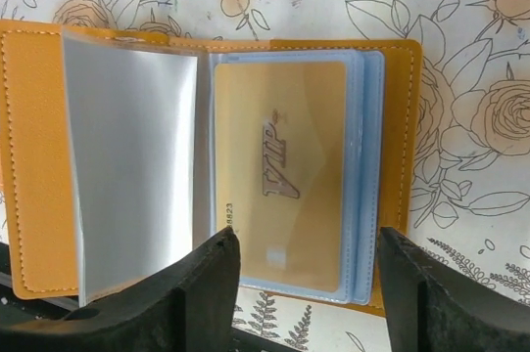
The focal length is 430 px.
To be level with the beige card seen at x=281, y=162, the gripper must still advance 26 mm.
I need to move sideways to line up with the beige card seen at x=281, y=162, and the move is 10 mm to the left.
